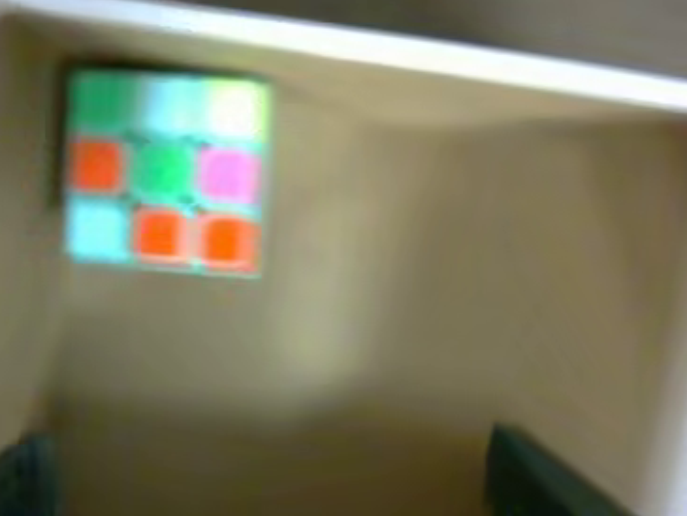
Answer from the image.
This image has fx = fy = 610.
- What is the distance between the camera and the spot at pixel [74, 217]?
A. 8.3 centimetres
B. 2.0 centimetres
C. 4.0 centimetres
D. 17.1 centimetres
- D
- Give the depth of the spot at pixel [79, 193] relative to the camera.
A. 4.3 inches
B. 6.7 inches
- B
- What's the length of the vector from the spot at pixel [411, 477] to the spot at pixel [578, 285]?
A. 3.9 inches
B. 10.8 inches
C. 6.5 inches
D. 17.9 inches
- A
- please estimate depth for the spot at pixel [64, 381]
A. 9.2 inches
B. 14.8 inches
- A
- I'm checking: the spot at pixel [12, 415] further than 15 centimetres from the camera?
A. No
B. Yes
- B
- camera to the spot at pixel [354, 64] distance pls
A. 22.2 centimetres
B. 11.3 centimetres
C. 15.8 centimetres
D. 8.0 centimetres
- C
